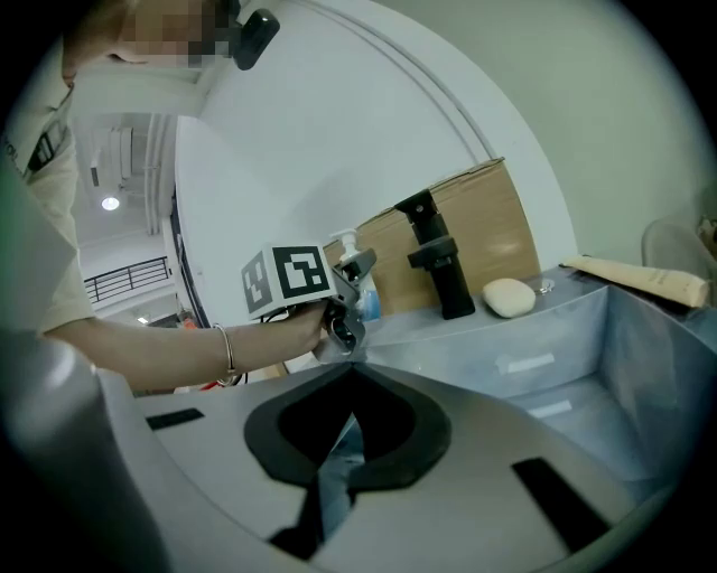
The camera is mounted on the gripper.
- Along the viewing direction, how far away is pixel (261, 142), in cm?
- 46.3 centimeters.
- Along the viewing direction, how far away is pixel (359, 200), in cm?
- 36.1 centimeters.
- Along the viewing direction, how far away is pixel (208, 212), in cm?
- 82.9 centimeters.
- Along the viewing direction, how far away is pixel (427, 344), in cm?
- 20.8 centimeters.
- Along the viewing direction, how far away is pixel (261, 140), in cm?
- 46.0 centimeters.
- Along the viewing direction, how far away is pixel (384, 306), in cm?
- 36.2 centimeters.
